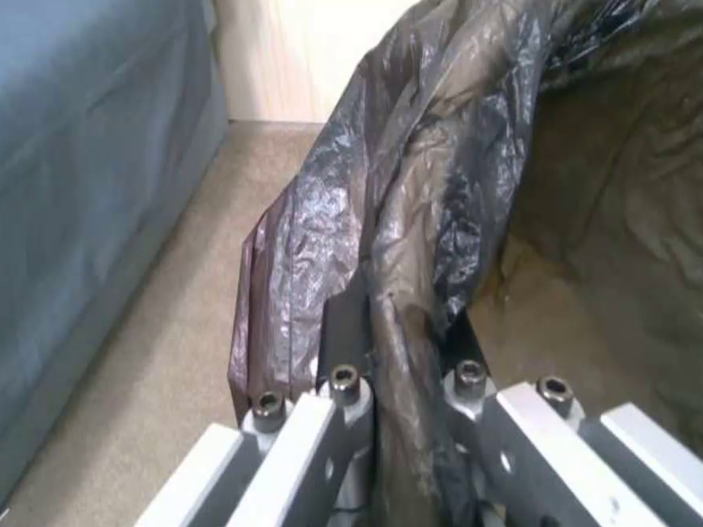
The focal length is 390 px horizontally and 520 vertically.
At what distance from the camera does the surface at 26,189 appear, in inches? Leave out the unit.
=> 14.0
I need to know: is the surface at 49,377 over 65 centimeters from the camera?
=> No.
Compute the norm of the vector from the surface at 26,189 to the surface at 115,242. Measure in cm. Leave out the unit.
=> 11.5
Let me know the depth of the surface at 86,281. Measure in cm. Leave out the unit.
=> 42.5
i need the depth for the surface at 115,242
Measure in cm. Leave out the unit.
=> 46.6
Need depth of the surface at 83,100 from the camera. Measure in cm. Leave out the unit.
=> 41.6
